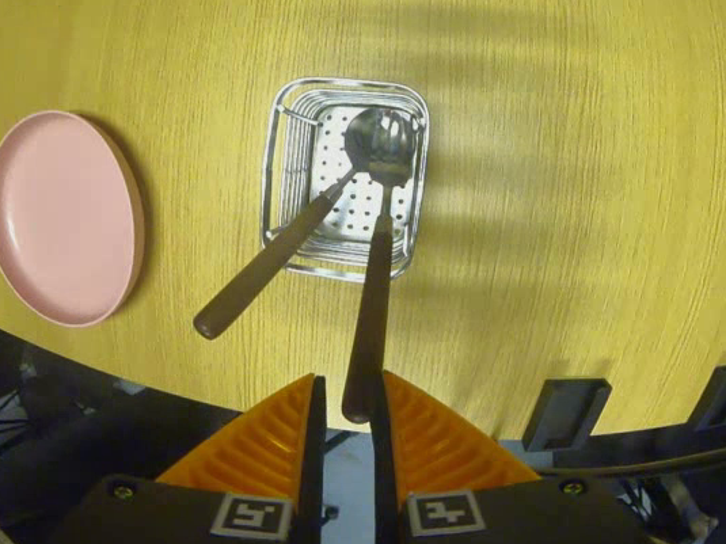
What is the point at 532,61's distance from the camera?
0.252 m

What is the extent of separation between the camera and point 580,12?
0.776 ft

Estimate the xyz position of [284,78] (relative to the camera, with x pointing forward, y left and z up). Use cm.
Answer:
(27.8, 5.5, 15.3)

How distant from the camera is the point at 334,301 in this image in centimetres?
31.3

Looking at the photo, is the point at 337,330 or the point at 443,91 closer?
the point at 443,91

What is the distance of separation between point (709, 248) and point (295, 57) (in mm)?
350

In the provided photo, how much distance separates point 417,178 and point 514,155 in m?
0.069

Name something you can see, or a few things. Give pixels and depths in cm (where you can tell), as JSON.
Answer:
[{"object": "wire cutlery holder", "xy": [287, 156]}, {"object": "fork", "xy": [373, 299]}, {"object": "leaning spoon", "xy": [287, 238]}, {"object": "pink plate", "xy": [63, 217], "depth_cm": 32.6}]

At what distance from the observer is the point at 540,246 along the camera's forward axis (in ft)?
0.927

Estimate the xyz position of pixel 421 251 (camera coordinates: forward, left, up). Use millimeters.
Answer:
(295, -39, 15)

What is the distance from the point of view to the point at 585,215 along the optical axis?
273mm

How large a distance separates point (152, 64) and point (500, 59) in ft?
0.870

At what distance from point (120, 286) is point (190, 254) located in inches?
2.96

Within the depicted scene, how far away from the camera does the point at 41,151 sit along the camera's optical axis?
30.7 centimetres

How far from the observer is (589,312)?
28.9 cm

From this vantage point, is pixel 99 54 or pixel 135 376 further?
pixel 135 376

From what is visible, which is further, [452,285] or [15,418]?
[15,418]

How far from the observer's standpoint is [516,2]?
0.793 feet
